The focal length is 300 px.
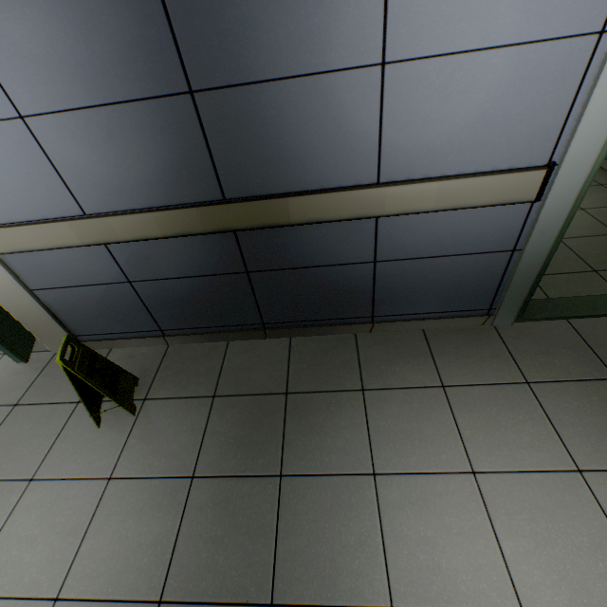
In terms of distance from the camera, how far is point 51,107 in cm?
136

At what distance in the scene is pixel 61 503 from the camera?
169cm

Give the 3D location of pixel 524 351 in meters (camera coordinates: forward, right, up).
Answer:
(2.03, 1.48, -0.32)

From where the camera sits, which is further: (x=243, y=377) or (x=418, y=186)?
(x=243, y=377)

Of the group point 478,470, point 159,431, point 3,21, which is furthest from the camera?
point 159,431

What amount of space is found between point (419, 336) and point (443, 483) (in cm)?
98

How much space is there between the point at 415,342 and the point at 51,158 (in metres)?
2.40

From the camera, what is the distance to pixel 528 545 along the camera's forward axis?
133 centimetres

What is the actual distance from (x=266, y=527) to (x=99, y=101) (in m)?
2.13

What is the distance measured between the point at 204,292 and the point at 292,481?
1.29m

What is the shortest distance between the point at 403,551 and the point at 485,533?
380mm

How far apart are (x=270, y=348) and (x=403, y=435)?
1.09 m

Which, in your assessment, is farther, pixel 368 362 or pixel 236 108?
pixel 368 362

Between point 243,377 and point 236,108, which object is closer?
point 236,108

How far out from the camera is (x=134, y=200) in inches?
65.2

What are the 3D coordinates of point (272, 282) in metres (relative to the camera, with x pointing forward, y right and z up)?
(2.02, -0.21, 0.14)

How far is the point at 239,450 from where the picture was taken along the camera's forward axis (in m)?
1.78

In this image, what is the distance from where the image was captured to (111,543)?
1.52 metres

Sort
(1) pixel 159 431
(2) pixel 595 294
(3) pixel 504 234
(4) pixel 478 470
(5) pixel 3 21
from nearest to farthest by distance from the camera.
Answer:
(5) pixel 3 21 → (4) pixel 478 470 → (3) pixel 504 234 → (1) pixel 159 431 → (2) pixel 595 294

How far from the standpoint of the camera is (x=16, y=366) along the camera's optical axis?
2.50m

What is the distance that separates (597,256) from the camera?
2.62 metres

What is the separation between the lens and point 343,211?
161cm

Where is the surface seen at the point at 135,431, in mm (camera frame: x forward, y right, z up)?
(1952, -1083, -821)
